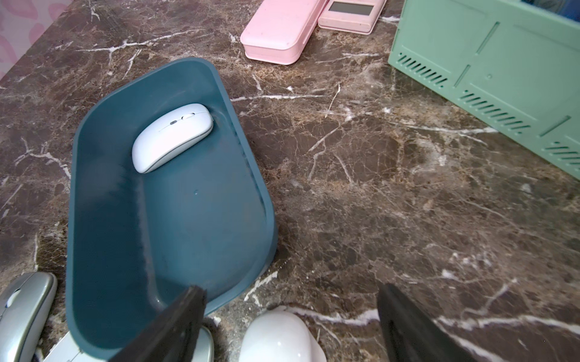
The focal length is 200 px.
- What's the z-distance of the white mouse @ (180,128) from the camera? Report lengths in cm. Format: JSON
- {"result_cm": 24.8}
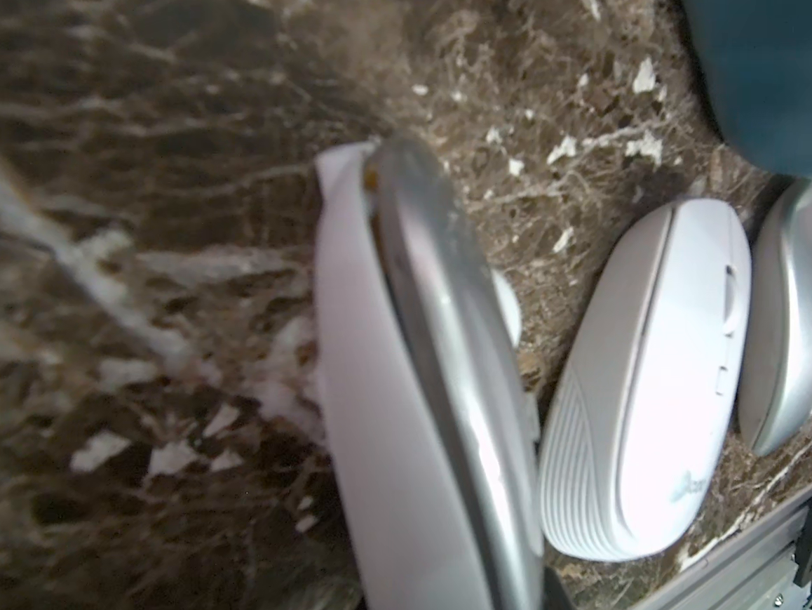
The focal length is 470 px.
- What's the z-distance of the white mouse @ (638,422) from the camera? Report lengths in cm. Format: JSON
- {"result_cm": 11.0}
